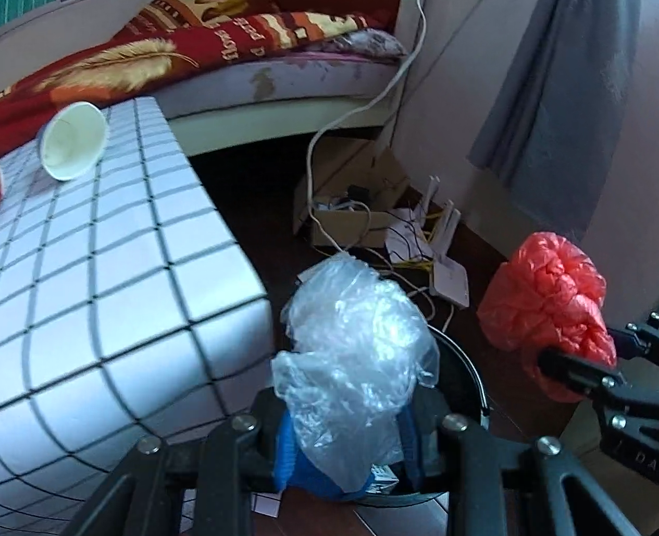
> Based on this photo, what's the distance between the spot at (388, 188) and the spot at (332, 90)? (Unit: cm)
30.9 cm
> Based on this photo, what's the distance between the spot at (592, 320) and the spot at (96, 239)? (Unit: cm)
29.7 cm
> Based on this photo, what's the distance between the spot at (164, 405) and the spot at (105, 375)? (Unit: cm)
3.5 cm
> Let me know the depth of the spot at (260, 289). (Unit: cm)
14.6 cm
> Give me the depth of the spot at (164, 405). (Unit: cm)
13.0 cm
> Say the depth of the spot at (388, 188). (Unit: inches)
33.6 in
